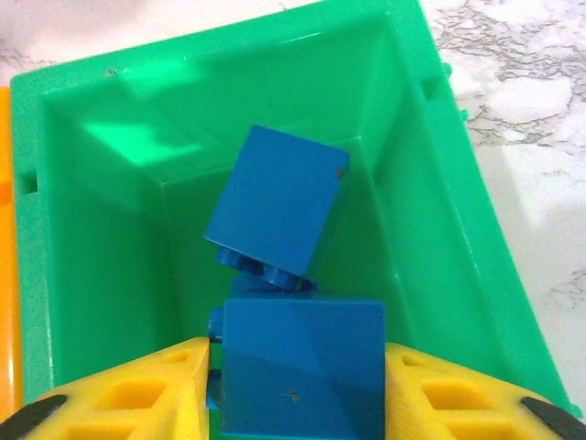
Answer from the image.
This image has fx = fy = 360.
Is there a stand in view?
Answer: No.
